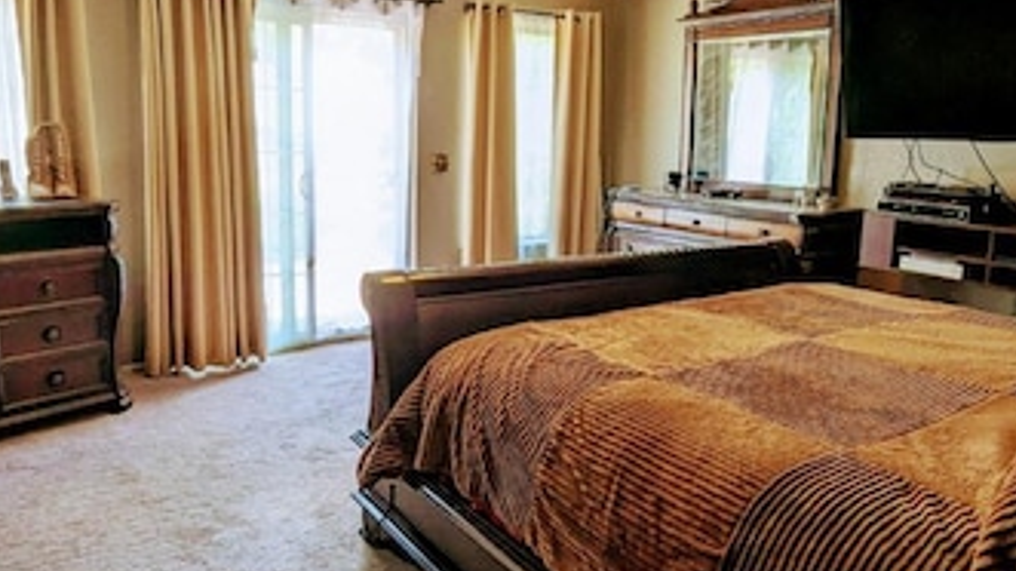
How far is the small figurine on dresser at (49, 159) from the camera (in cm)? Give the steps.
Endpoints: (47, 120), (55, 198)
Real size ≈ 35.7 cm
Apparent size = √((55 - 47)² + (198 - 120)²) = 78 px
Focal length ≈ 820 px
Depth = focal length × real size / apparent size = 820 × 35.7 / 78 = 375.3 cm
